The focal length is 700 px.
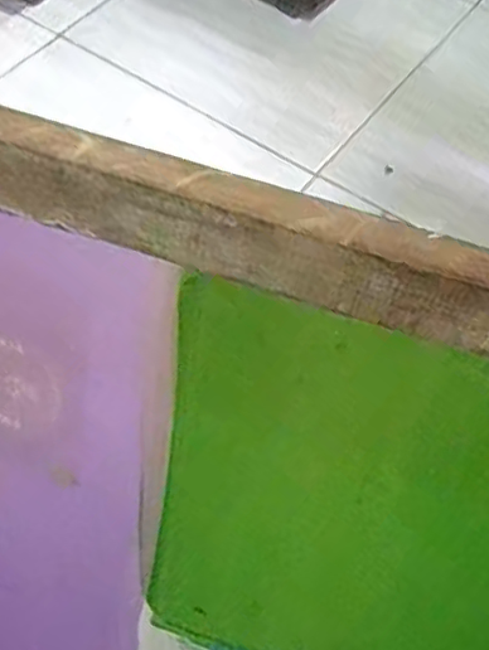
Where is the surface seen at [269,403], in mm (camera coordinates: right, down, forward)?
(12, 37, 321)

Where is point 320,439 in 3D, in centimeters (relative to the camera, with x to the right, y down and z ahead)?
(3.6, 5.4, 32.1)

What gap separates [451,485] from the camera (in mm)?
310

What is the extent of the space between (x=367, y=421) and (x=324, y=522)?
6.7cm

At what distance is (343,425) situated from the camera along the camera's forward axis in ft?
1.028

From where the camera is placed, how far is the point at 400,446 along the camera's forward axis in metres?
0.307

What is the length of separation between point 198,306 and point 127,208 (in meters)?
0.064

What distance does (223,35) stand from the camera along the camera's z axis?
0.932 metres

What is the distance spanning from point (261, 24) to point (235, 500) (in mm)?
755

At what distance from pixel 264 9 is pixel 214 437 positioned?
77.1cm

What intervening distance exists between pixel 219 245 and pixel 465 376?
11.2 centimetres

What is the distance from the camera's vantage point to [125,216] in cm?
26.3

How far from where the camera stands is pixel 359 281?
0.240 meters

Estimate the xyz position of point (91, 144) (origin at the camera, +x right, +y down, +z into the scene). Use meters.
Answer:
(-0.056, -0.067, 0.275)

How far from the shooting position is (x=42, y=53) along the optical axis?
0.923 m

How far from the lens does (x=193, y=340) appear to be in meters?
0.318

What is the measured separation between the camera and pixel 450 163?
0.810m
